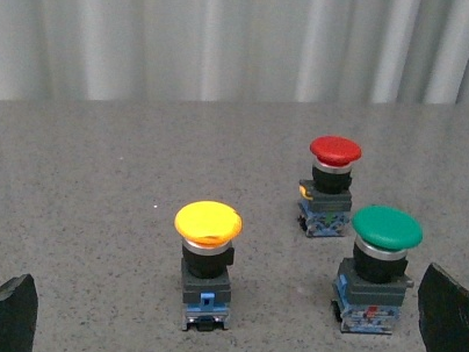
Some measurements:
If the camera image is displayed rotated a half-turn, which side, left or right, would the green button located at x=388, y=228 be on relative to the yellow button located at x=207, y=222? Left
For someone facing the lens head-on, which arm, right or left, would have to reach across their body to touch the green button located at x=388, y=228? Right
